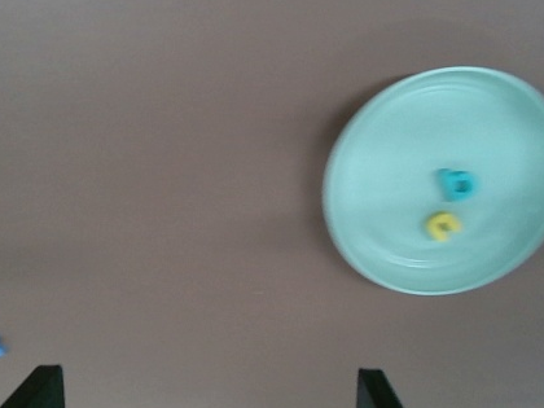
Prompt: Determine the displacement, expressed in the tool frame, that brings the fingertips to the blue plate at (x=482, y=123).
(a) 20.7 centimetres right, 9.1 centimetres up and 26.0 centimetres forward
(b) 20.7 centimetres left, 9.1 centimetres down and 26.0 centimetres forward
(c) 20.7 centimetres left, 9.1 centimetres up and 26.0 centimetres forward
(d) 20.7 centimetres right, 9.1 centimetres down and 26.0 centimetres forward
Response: a

